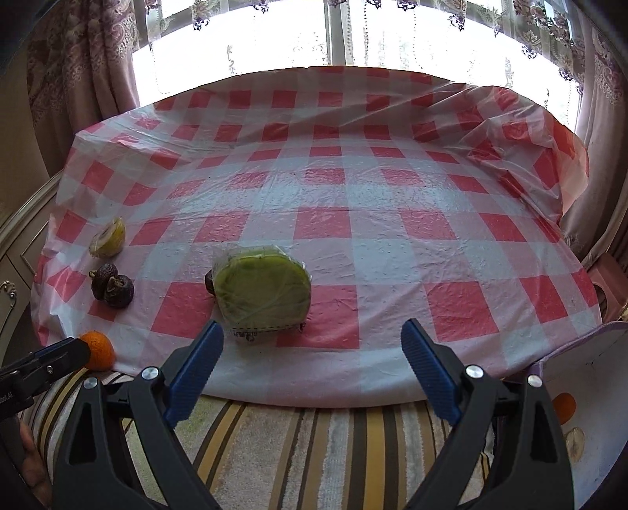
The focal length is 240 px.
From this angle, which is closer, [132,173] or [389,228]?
[389,228]

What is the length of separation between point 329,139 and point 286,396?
475 millimetres

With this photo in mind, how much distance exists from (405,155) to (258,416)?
17.32 inches

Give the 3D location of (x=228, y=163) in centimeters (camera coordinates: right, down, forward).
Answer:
(-16.1, -18.1, 41.6)

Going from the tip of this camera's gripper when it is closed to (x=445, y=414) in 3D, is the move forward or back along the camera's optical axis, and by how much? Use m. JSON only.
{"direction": "back", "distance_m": 0.070}

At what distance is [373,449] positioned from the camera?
0.10 m

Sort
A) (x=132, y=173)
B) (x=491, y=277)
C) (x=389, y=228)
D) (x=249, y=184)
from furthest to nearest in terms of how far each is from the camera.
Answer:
1. (x=132, y=173)
2. (x=249, y=184)
3. (x=389, y=228)
4. (x=491, y=277)

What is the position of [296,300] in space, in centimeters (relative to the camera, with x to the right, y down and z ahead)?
(-1.0, 2.6, 14.9)

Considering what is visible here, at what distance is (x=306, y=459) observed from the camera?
0.310 feet

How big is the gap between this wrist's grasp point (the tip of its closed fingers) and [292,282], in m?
0.03

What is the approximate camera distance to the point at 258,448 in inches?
3.90

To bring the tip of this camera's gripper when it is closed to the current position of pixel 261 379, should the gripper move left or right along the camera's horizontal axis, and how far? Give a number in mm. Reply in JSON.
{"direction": "left", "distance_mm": 34}

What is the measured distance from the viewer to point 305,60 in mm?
561

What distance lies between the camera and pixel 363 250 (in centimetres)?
21.9

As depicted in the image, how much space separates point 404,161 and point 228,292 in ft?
1.19

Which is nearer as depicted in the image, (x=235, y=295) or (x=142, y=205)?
(x=235, y=295)

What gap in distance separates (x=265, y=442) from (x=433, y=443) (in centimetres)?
10.0

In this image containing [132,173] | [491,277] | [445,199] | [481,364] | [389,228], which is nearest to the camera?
[481,364]

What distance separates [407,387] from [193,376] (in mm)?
122

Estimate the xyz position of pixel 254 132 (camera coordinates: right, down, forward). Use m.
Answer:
(-0.131, -0.284, 0.486)

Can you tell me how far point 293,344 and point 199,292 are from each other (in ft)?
0.32

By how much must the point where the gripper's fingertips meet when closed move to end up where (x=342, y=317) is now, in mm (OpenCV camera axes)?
(20, 7, 41)

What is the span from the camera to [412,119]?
17.98 inches

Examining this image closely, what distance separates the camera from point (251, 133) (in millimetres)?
486

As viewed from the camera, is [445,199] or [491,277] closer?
[491,277]

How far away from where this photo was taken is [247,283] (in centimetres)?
14.1

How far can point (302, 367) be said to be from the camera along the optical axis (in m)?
0.14
